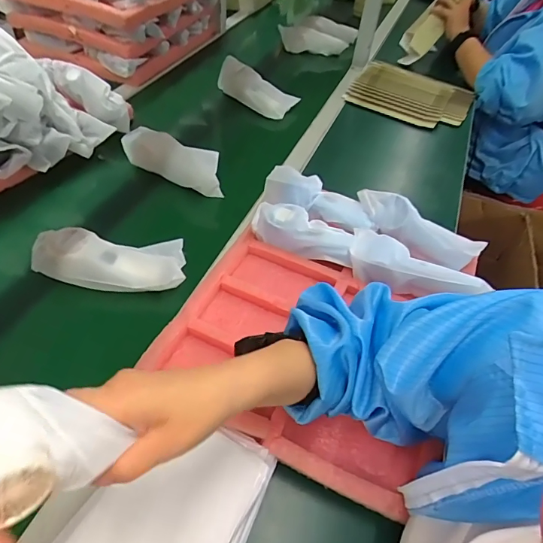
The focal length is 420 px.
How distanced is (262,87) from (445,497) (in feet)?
2.95

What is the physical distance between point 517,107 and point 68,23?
1.12 m

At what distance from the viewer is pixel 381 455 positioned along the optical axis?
445 mm

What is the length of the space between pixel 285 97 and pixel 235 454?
2.652 ft

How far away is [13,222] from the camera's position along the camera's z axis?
72.6cm

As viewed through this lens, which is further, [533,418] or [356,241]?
[356,241]

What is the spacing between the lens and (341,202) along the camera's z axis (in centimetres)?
66.1

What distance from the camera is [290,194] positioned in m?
0.65

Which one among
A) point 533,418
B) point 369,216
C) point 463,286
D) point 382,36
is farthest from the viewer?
point 382,36

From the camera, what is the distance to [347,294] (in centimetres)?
60.1

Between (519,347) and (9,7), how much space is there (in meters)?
1.21

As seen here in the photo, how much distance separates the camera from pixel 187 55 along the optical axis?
1.16 meters

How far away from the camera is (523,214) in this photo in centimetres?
127.4

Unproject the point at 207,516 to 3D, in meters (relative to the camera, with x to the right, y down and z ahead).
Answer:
(-0.059, 0.223, 0.385)

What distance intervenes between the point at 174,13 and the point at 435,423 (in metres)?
1.04

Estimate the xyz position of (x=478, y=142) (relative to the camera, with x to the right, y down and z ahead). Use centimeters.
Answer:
(62.6, -38.9, 127.5)

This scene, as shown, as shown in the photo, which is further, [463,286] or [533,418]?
[463,286]

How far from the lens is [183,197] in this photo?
818mm

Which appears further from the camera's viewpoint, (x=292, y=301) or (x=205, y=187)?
(x=205, y=187)

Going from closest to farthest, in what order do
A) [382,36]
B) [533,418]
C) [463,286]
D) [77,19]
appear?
[533,418]
[463,286]
[77,19]
[382,36]

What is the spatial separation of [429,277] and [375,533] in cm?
30.9

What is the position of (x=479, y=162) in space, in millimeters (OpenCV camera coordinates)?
(664, -347, 1348)

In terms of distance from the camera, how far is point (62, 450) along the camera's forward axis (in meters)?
0.25
